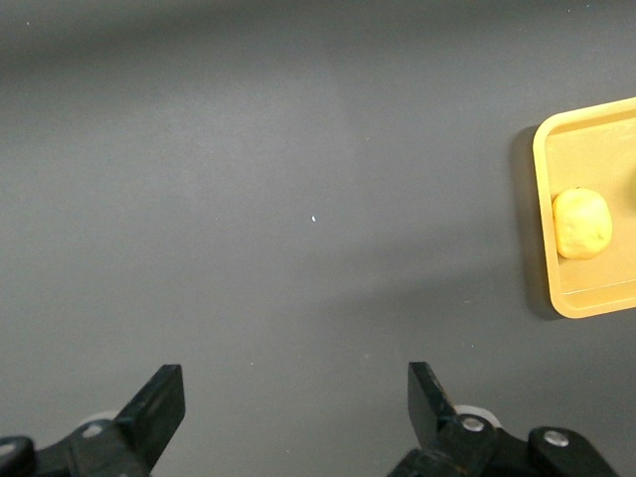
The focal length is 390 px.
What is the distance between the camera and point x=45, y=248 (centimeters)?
I'd estimate 50.7cm.
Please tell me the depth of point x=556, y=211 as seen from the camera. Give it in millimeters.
Looks like 477mm.
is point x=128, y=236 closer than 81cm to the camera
yes
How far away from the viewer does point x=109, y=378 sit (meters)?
Maybe 0.536m.
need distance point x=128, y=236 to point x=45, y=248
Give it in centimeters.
I'd say 11.4cm.
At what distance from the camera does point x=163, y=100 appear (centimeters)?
It's about 47.9cm away.
